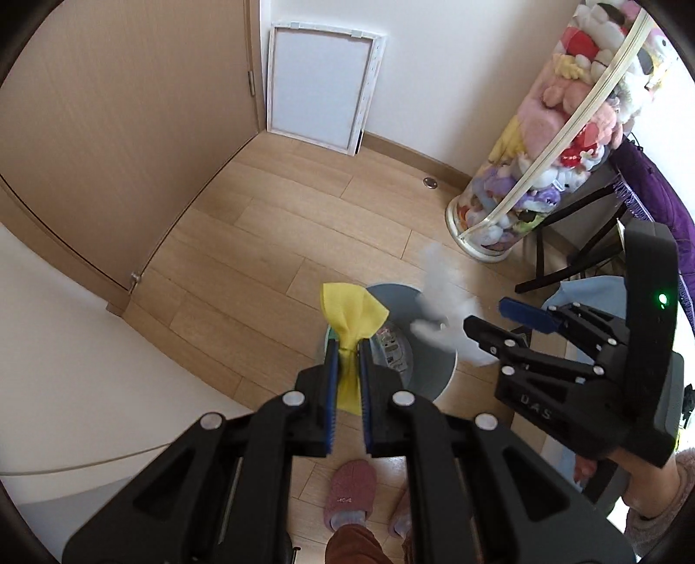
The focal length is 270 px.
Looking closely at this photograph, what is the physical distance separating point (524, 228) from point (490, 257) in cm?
16.4

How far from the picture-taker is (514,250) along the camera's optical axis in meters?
0.86

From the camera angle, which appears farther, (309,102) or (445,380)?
(309,102)

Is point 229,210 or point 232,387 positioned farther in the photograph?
point 229,210

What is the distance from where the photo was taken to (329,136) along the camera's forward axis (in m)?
0.89

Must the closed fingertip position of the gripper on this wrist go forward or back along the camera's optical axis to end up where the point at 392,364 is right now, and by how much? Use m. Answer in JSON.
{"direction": "forward", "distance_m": 0.479}

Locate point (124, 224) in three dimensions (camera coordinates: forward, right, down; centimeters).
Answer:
(50.6, -59.6, -15.1)

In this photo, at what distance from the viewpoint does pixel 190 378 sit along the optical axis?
524 millimetres

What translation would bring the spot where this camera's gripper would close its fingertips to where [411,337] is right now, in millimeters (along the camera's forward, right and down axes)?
(478, 148, 98)

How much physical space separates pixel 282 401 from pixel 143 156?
73.0 centimetres

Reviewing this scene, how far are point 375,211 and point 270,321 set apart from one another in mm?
466

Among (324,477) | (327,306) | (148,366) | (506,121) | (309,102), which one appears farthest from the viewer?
(309,102)

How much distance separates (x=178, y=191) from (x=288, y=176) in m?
0.37

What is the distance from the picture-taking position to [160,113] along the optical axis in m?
0.44

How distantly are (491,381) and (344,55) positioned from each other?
3.553 ft

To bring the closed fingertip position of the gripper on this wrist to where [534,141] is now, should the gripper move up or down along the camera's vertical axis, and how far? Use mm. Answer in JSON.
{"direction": "up", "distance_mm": 357}

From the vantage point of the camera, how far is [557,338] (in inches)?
18.87

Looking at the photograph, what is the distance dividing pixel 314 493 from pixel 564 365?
0.66 m

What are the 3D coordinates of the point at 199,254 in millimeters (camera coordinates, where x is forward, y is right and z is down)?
(698, -443, -81)

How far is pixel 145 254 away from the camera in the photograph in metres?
0.64

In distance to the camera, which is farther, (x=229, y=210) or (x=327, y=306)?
(x=229, y=210)

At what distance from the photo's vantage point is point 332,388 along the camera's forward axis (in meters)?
0.08

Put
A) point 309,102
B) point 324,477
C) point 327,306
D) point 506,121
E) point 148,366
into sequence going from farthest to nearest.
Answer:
point 309,102, point 506,121, point 324,477, point 148,366, point 327,306

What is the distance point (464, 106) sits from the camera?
0.65m

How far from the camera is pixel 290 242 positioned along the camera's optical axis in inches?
29.48

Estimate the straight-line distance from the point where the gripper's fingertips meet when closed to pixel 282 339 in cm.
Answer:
55.1

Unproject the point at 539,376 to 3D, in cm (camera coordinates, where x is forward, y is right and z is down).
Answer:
(10.3, 9.7, 4.8)
